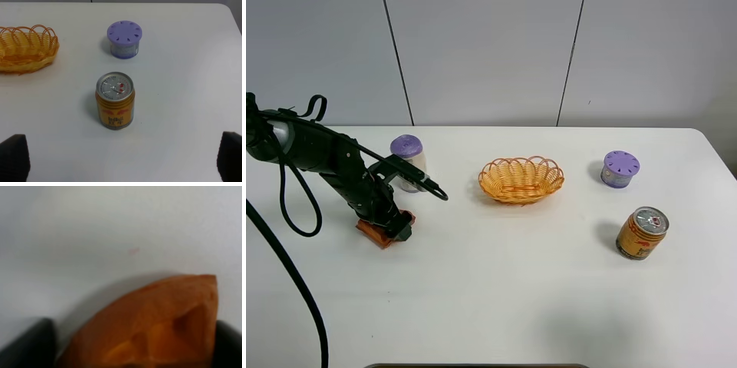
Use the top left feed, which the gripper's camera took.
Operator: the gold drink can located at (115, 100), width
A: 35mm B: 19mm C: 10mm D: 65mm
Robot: D
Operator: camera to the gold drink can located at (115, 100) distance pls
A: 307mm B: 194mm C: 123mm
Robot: A
